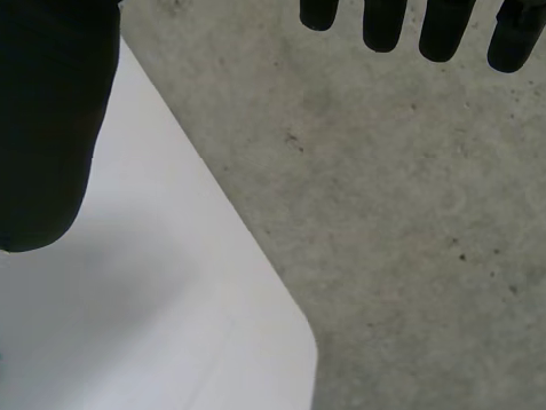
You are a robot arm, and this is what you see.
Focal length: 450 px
How far does the camera sit from the spot at (248, 85), in cm? Answer in JSON. Answer: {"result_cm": 53.2}
Tell me the distance from the viewpoint to the spot at (516, 167). Report lengths in cm. Answer in JSON. Answer: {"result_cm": 49.9}
Under 40 centimeters from the camera, the spot at (345, 372)? Answer in JSON. Answer: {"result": false}
Please tell me the depth of the spot at (359, 267) as seen from the camera. Report lengths in cm. Answer in JSON. Answer: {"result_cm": 55.7}
Determine whether the spot at (131, 105) is positioned at a distance of less than 100 centimeters from the camera. Answer in JSON. Answer: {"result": true}
Of the spot at (125, 343) and the spot at (180, 324), which is a longer way from the camera? Answer in JSON. Answer: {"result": "spot at (180, 324)"}
Next, the distance between the spot at (248, 85) and the spot at (516, 167). Report lengths in cm. Answer in JSON. Answer: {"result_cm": 32.3}
